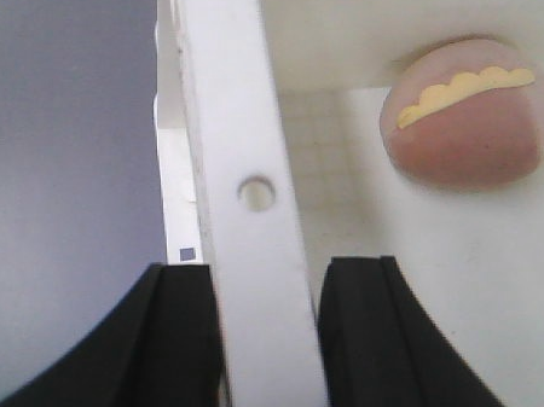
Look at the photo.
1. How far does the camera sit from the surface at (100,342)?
85 mm
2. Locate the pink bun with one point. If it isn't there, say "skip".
(473,127)
